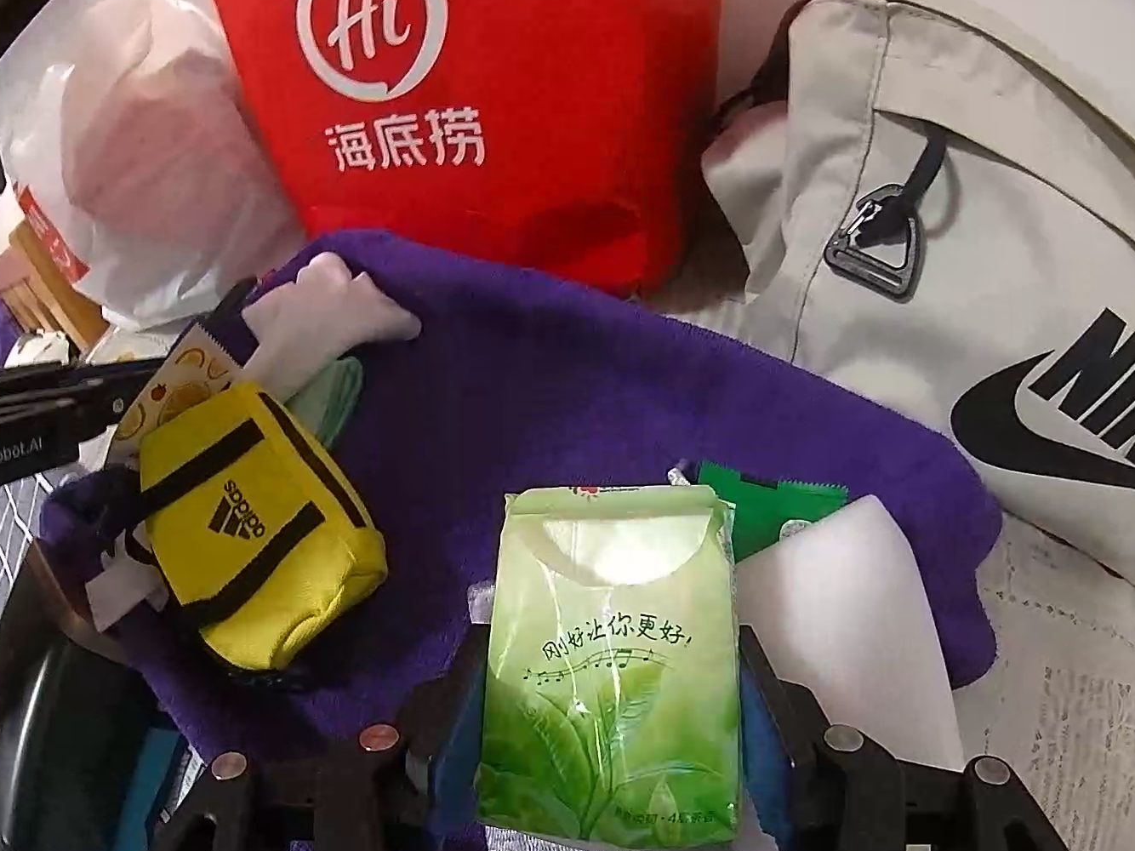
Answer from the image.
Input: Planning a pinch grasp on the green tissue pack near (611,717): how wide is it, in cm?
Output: 5 cm.
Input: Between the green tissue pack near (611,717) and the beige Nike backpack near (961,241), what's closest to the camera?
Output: The green tissue pack.
